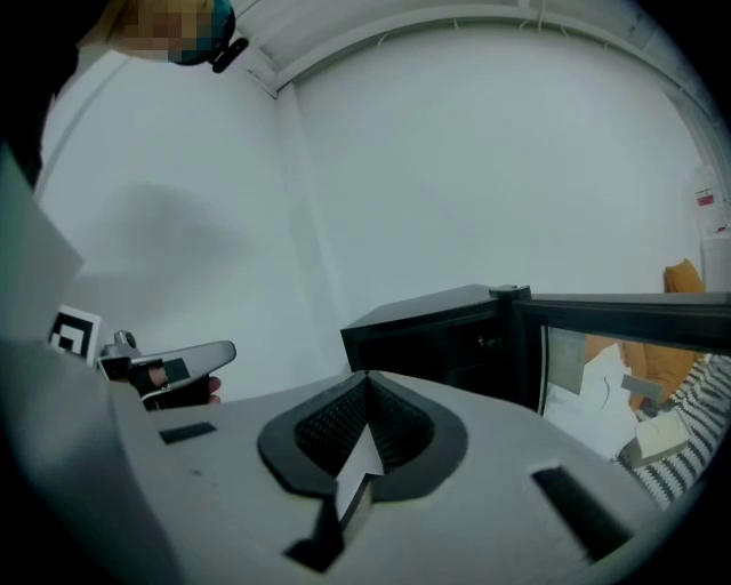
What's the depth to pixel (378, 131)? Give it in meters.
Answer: 0.690 m
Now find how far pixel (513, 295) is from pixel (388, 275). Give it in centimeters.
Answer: 49.5 cm
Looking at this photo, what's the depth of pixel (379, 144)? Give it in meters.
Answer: 0.692 m
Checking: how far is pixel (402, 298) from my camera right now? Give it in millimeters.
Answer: 694 mm
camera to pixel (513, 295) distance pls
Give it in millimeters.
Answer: 240 mm
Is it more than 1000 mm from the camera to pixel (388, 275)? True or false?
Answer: false
